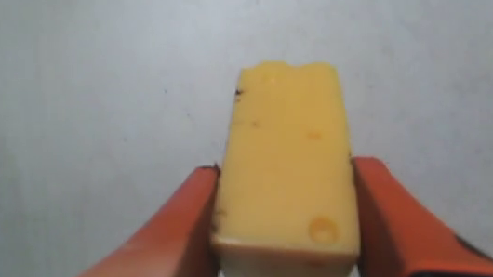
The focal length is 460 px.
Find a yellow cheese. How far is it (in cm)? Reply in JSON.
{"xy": [284, 232], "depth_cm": 9.7}
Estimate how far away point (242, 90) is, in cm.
13.3
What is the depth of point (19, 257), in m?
0.22
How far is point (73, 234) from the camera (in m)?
0.23
